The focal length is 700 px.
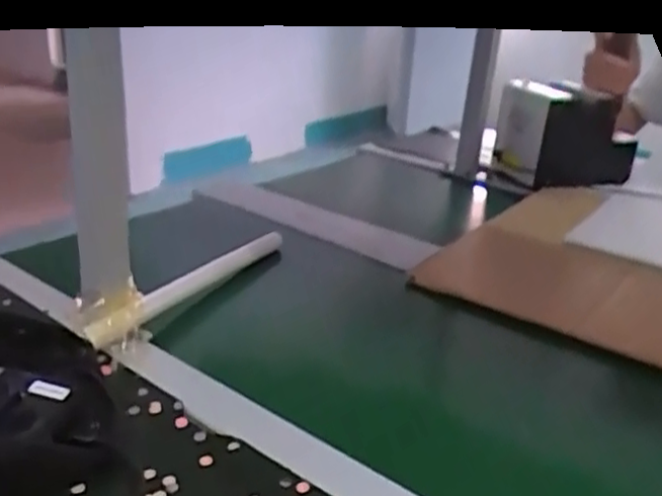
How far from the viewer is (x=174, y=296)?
2.230 ft

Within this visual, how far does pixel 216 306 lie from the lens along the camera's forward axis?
0.76 meters

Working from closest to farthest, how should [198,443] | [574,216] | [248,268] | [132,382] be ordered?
[198,443] < [132,382] < [248,268] < [574,216]

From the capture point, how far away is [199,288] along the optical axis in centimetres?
71.7

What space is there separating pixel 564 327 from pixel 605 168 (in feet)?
1.25

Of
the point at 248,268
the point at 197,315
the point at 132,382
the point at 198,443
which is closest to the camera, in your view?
the point at 198,443

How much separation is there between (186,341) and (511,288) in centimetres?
39.3

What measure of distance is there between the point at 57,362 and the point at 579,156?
85.8 centimetres

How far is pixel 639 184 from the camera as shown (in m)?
1.29

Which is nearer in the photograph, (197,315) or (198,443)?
(198,443)

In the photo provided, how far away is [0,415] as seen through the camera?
1.458 feet

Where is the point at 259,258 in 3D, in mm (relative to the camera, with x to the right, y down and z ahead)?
(-83, 12, 823)

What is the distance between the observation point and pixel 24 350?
1.703 ft

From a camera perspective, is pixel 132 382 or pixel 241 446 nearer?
pixel 241 446

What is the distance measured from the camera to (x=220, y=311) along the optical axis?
76.6cm

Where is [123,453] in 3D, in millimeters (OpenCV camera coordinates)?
(-137, 136, 465)

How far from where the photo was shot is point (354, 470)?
486 millimetres

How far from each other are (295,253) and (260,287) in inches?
2.81

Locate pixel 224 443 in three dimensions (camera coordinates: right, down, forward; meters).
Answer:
(-0.075, 0.138, 0.496)

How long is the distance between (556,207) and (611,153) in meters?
0.15

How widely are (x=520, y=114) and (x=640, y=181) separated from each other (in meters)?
0.32

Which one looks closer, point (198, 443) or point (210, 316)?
point (198, 443)

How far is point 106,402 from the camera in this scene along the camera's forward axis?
508mm
